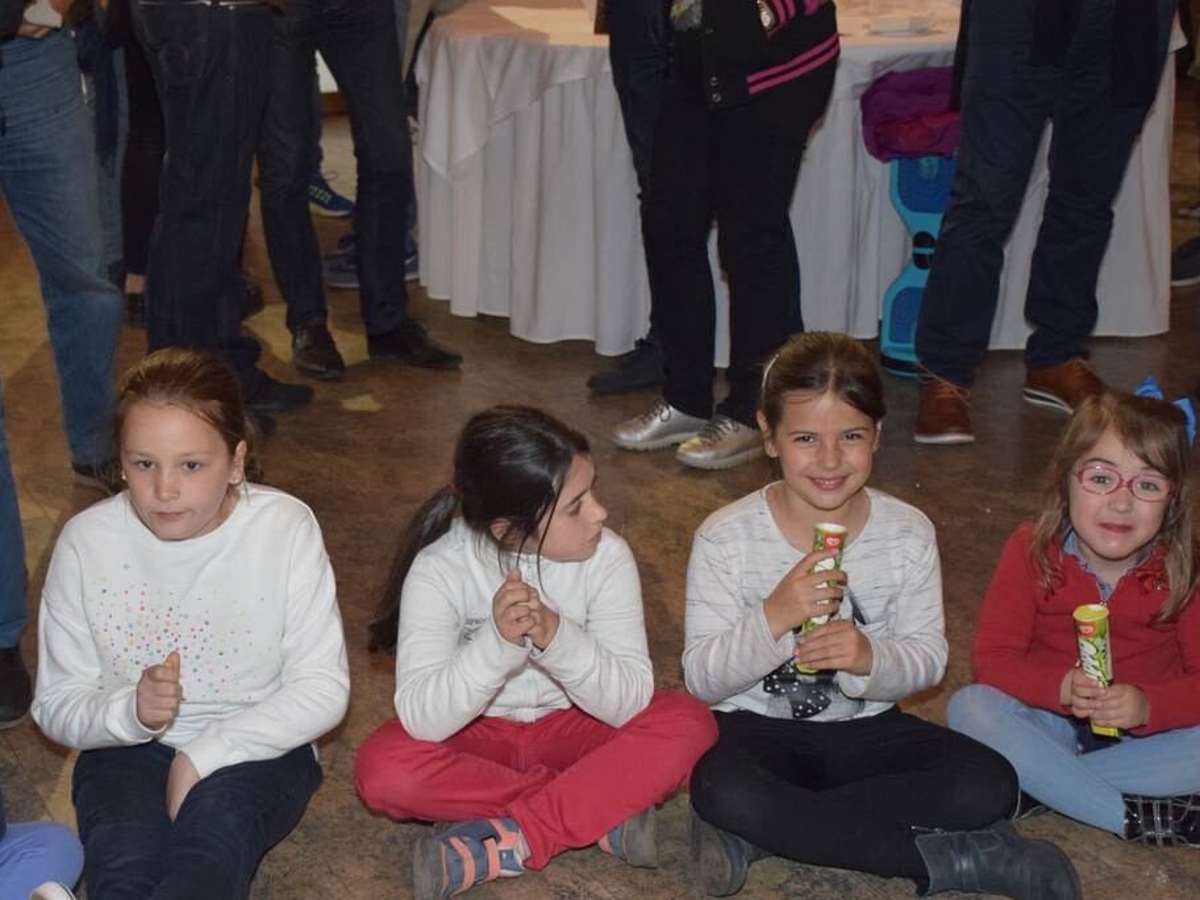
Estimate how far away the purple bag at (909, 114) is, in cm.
452.3
